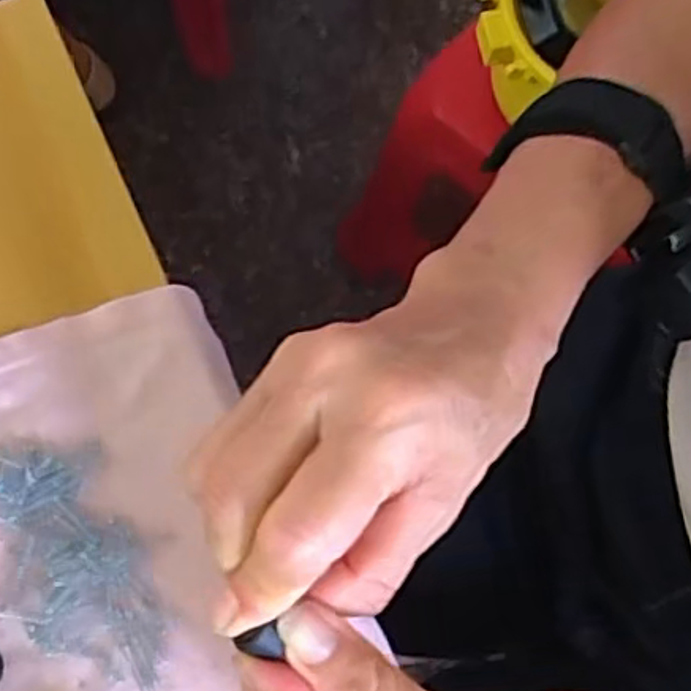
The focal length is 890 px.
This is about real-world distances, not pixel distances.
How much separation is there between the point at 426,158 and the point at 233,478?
57.6cm

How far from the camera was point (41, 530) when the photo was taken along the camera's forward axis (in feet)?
0.994

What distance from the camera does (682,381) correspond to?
0.380m

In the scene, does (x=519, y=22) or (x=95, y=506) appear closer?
(x=95, y=506)

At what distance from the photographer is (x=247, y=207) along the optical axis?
96.8 cm

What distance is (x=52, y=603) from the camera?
294mm

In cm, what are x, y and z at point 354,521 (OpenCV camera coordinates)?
(0.2, 4.4, 22.3)

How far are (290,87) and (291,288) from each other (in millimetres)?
233

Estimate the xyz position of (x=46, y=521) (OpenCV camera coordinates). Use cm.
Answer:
(-10.5, 6.2, 30.4)

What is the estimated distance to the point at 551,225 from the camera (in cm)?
30.4

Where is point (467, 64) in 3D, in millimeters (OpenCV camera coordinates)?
(94, -221, 726)

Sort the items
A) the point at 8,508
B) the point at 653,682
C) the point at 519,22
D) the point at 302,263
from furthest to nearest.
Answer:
the point at 302,263, the point at 519,22, the point at 653,682, the point at 8,508

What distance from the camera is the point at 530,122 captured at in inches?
13.23

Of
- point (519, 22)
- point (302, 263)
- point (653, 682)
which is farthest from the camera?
point (302, 263)

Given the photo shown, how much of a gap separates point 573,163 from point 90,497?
0.670 feet

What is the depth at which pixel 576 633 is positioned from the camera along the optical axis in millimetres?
424

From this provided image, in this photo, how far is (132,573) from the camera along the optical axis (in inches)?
11.87

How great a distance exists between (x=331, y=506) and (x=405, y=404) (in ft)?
0.106

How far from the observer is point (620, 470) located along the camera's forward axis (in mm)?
426

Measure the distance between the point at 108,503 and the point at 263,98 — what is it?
0.781 meters

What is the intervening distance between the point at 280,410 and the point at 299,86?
33.72 inches

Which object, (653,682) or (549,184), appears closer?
(549,184)

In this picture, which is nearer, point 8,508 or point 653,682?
point 8,508
